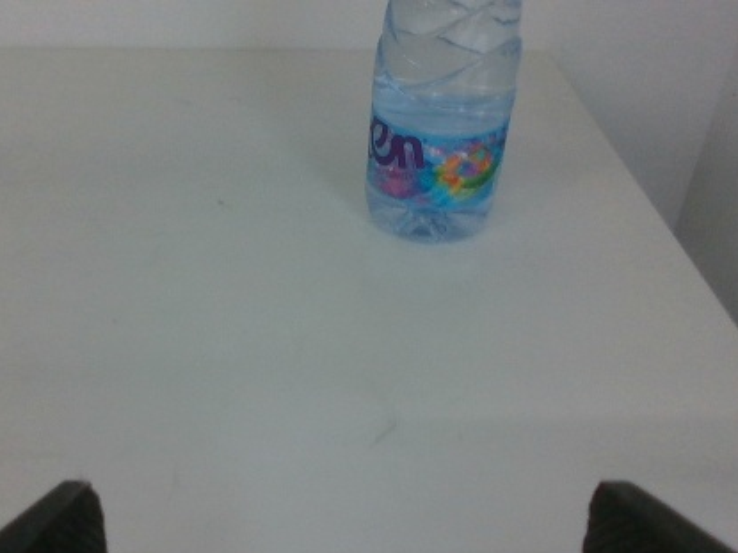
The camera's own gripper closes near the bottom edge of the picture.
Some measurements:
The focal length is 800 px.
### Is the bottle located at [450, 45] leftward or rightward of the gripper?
right

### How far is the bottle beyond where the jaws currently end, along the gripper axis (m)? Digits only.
0.257

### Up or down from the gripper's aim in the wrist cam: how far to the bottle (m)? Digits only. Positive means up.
0.062

